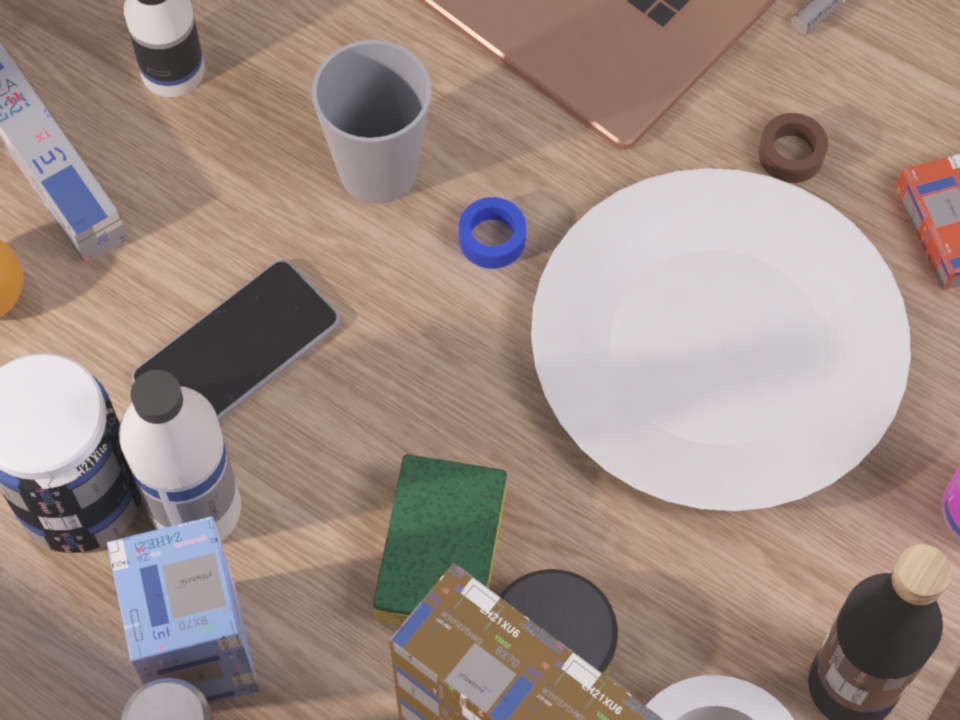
Prompt: how far is the plate at pixel (721,339) from the sponge at pixel (437,530) in real life
Response: 0.25 m

Prompt: In this image, which is closer: the bottle at pixel (178,454) or the plate at pixel (721,339)?
Response: the bottle

Prompt: Range to the box at pixel (183,609)?
Response: 1.22 m

Prompt: Estimate, in the real 3D scene, the distance from the bottle at pixel (178,454) to the box at pixel (183,609).
Response: 0.09 m

Prompt: How far away from the viewer does the sponge at pixel (437,530) sit?
Response: 1.34 m

Prompt: From where this photo was taken, how far away is pixel (399,394)?
Response: 1.42 m

Prompt: How far are pixel (612,673) and pixel (208,475) from each other?
Response: 0.30 m

Prompt: How far does the camera sit from pixel (208,475)?
Response: 1.28 m

